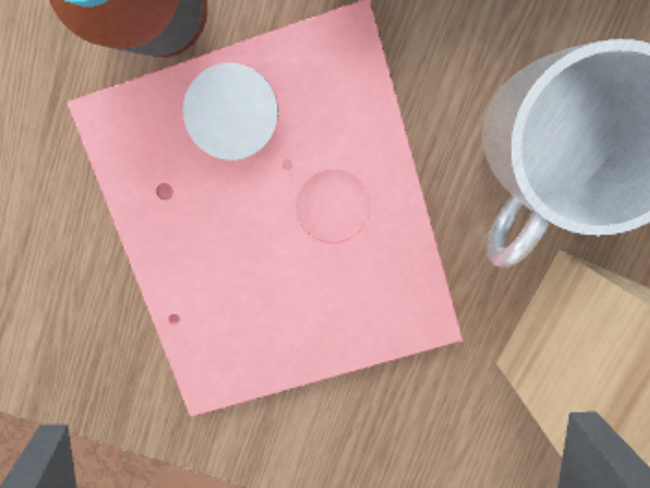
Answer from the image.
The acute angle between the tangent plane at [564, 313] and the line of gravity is 0°.
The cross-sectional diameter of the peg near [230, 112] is 52 mm.
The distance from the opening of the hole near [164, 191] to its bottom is 5 mm.
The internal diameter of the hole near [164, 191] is 10 mm.
